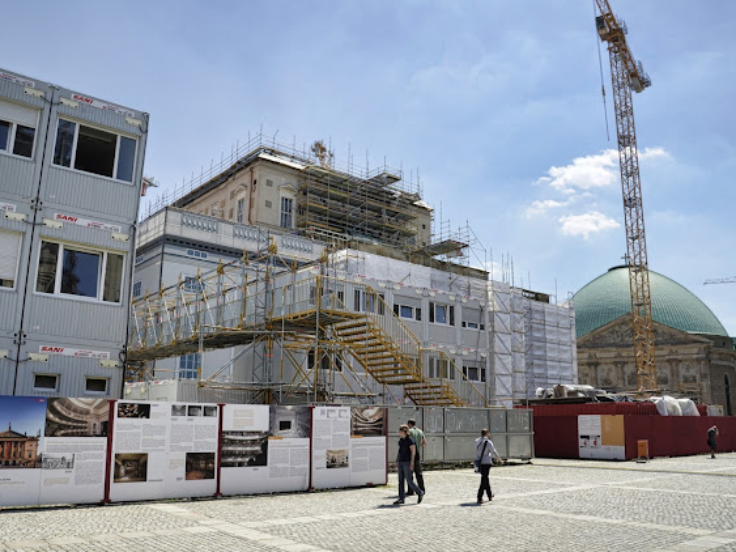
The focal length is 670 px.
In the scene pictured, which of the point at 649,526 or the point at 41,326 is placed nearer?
the point at 649,526

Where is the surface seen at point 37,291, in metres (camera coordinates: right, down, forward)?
(-8.89, 0.40, 18.02)

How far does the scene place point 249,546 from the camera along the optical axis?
32.8ft

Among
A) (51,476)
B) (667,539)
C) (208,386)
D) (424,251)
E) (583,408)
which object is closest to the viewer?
(667,539)

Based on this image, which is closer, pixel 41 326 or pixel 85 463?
pixel 85 463

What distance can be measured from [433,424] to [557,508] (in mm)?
9321

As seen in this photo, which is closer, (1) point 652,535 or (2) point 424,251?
(1) point 652,535

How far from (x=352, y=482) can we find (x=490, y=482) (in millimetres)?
4601

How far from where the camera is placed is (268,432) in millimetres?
16281

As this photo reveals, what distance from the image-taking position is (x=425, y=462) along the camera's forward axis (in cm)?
2326

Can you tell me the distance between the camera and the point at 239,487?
51.7 feet

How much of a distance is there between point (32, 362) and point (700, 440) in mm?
33528

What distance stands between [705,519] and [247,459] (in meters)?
9.76

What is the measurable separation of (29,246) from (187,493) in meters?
8.13

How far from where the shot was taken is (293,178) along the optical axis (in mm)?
58207

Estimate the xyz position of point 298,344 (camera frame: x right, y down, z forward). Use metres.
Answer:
(-3.18, 3.15, 30.87)

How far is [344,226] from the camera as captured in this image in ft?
199

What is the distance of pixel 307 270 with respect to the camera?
33074 millimetres

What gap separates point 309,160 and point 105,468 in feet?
166

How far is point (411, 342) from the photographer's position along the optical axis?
35548 millimetres

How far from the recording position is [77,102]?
19.2m

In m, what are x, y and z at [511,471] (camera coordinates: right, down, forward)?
(5.04, 6.85, 23.63)

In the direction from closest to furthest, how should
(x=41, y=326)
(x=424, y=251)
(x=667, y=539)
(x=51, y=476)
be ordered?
1. (x=667, y=539)
2. (x=51, y=476)
3. (x=41, y=326)
4. (x=424, y=251)
